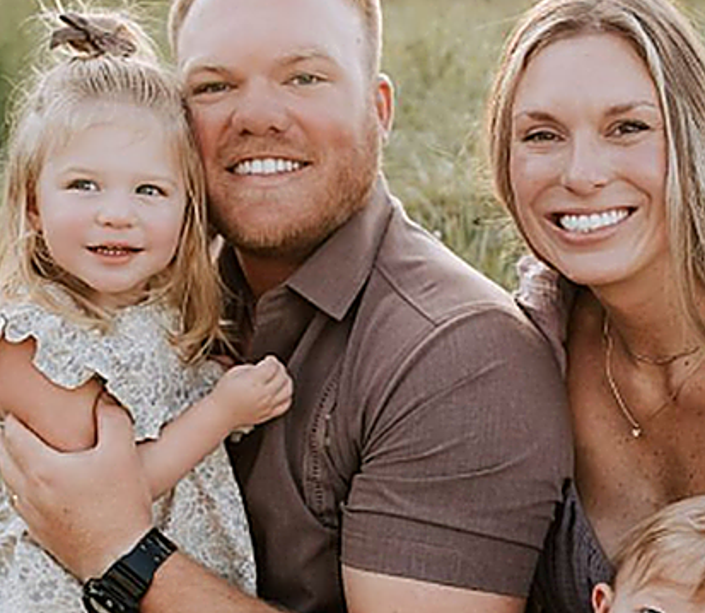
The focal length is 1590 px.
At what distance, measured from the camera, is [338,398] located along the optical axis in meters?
2.44

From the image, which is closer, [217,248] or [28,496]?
[28,496]

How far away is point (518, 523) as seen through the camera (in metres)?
2.31

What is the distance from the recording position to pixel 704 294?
244 cm

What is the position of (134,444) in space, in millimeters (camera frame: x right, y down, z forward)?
(-327, 207, 2389)

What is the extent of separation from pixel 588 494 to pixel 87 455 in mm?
798

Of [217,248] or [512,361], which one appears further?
[217,248]

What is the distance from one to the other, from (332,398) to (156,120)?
519 millimetres

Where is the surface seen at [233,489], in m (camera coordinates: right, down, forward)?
(-0.19, 0.29, 2.52)

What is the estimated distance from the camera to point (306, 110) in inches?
104

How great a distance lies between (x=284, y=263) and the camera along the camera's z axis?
8.99ft

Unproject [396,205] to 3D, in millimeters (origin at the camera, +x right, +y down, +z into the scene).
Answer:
(76, -171, 2720)

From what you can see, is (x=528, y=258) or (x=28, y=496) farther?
(x=528, y=258)

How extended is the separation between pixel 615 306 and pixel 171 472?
744 millimetres

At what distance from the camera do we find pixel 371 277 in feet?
8.36

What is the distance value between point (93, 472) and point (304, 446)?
0.33 meters

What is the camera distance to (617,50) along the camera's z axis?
242 centimetres

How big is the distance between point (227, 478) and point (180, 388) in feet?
0.54

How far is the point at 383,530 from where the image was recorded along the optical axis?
228 cm

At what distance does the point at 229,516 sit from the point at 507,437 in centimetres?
47

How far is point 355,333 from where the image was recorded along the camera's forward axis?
247 cm
